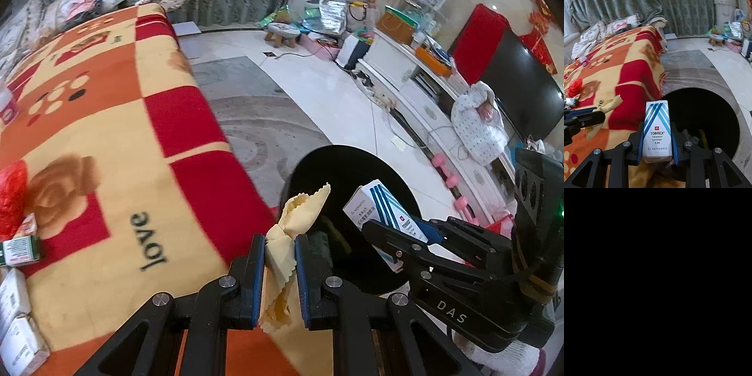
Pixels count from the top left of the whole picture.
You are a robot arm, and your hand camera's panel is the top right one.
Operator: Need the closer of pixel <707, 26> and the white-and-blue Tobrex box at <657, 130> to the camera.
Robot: The white-and-blue Tobrex box at <657, 130> is nearer.
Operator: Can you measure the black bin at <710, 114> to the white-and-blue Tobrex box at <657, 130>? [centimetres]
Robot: Roughly 20.0 cm.
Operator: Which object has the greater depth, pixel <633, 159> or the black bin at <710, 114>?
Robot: The black bin at <710, 114> is the more distant one.
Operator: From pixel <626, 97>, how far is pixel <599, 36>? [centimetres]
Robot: About 188.6 cm, straight-line.
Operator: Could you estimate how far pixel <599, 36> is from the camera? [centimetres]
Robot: It's roughly 137.9 cm from the lens.
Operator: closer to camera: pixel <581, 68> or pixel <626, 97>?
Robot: Pixel <626, 97>.
